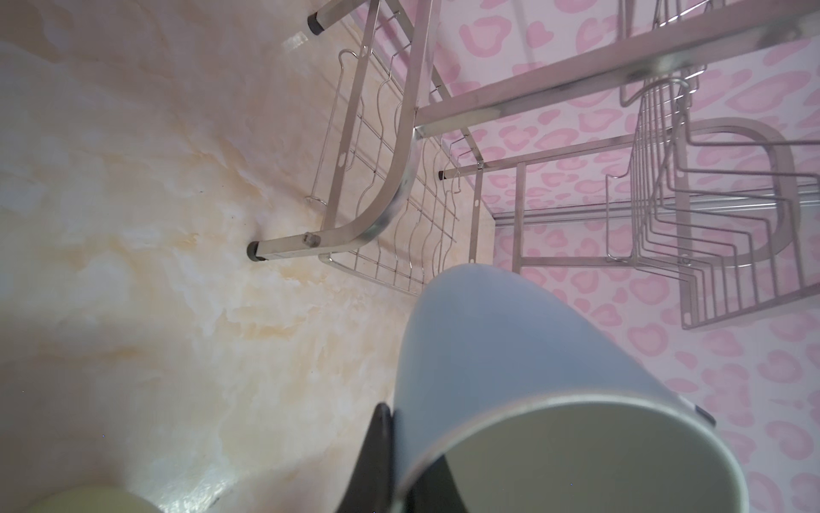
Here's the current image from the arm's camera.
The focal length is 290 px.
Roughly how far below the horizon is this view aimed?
Approx. 32 degrees
